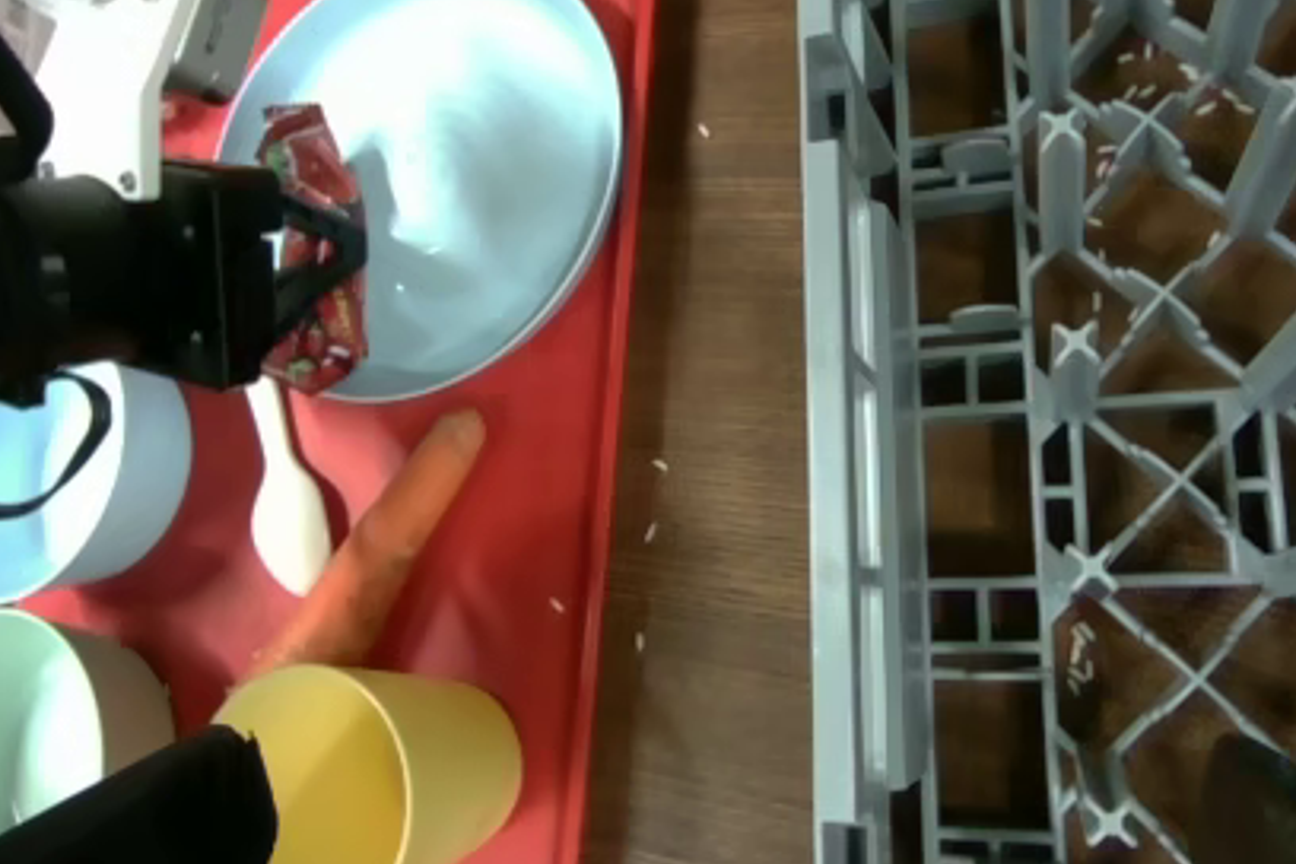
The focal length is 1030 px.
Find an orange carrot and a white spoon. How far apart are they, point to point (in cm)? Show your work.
Orange carrot: at (331, 630), depth: about 35.9 cm
White spoon: at (290, 519), depth: about 39.2 cm
Offset in the image plane: about 4.5 cm
Depth offset = 39.2 - 35.9 = 3.3 cm
Total distance = sqrt(offset in the image plane^2 + depth offset^2) = sqrt(4.5^2 + 3.3^2) = 5.6 cm
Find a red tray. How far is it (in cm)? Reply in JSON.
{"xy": [481, 630], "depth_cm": 36.8}
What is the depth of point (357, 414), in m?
0.40
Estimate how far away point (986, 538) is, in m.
0.32
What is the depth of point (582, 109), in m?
0.39
